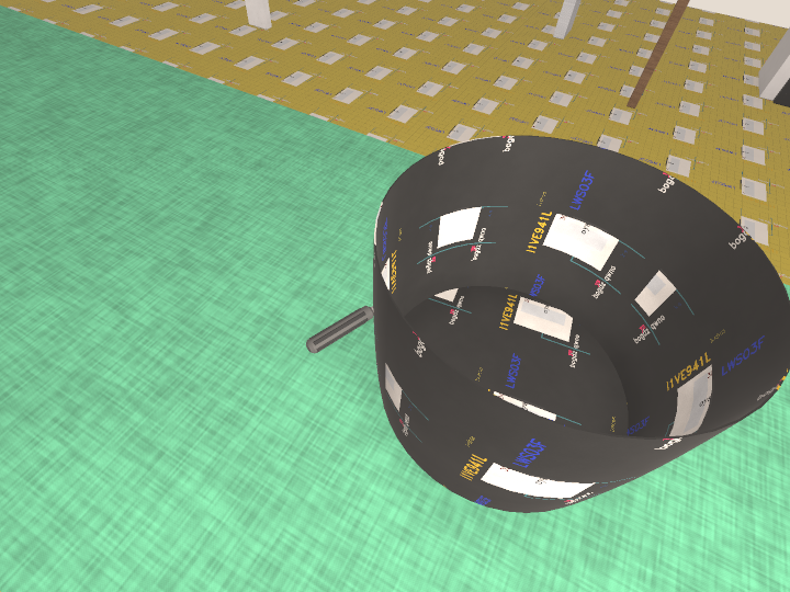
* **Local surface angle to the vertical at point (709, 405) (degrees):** 2
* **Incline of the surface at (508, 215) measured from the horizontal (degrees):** 87
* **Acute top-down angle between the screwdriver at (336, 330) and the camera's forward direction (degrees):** 46
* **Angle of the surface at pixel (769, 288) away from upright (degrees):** 0
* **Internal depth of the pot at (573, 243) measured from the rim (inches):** 7.0
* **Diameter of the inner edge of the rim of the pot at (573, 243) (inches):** 10.0
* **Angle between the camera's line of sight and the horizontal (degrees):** 51
